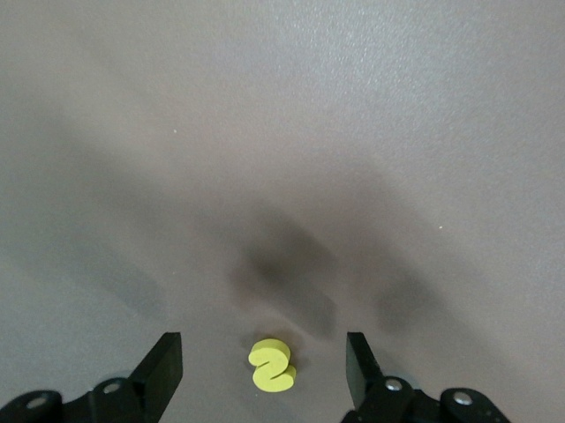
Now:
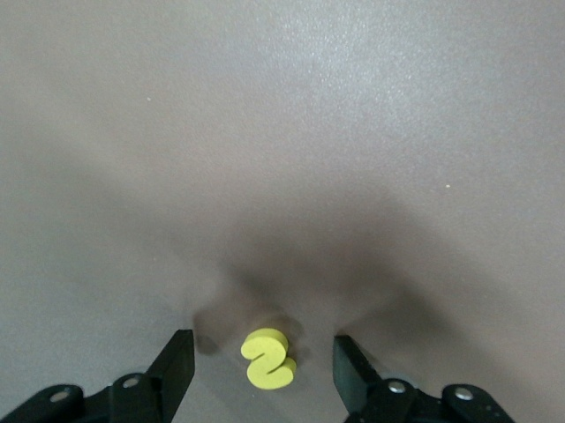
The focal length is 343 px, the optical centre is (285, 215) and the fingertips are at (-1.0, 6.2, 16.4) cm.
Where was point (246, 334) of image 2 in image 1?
[253, 342]
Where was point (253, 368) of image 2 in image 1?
[259, 374]
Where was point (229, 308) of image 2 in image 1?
[237, 313]
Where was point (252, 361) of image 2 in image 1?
[258, 368]
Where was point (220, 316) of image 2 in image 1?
[229, 322]
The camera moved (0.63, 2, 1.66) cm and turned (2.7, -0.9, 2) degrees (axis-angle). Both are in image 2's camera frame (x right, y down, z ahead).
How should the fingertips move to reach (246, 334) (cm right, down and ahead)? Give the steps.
In image 1: (253, 342)
Lens distortion: small
With the camera's turn undone = (253, 342) rotated by (-2.7, 0.9, -2) degrees = (263, 362)
Shift in y = 362 - 334 = 28 px
Pixels from centre = 362 - 215 = 147 px
Depth = (focal length * move down - pixels from centre * move ahead) / shift = (343 * 2 - 147 * 1.66) / 28 = (686 - 244.02) / 28 = 441.98 / 28 = 15.8 cm
Right of the camera = (x - centre x) * depth / focal length = (246 - 285) * 15.8 / 343 = -1.8 cm
Down from the camera = (y - centre y) * depth / focal length = (334 - 215) * 15.8 / 343 = 5.5 cm
From the fingertips = (right, down, depth) - fingertips = (-1.8, 5.5, 15.8) - (-1.0, 6.2, 16.4) = (-0.8, -0.7, -0.6) cm
Between the fingers? yes
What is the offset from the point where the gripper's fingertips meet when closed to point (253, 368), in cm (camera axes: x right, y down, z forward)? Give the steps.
In image 1: (259, 374)
Lens distortion: small
With the camera's turn undone = (259, 374) rotated by (-2.7, 0.9, -2) degrees = (270, 395)
Shift in y = 395 - 368 = 27 px
Pixels from centre = 395 - 215 = 180 px
Depth = (focal length * move down - pixels from centre * move ahead) / shift = (343 * 2 - 180 * 1.66) / 27 = (686 - 298.8) / 27 = 387.2 / 27 = 14.3 cm
Right of the camera = (x - centre x) * depth / focal length = (253 - 285) * 14.3 / 343 = -1.3 cm
Down from the camera = (y - centre y) * depth / focal length = (368 - 215) * 14.3 / 343 = 6.4 cm
From the fingertips = (right, down, depth) - fingertips = (-1.3, 6.4, 14.3) - (-1.0, 6.2, 16.4) = (-0.3, 0.2, -2.1) cm
Between the fingers? yes
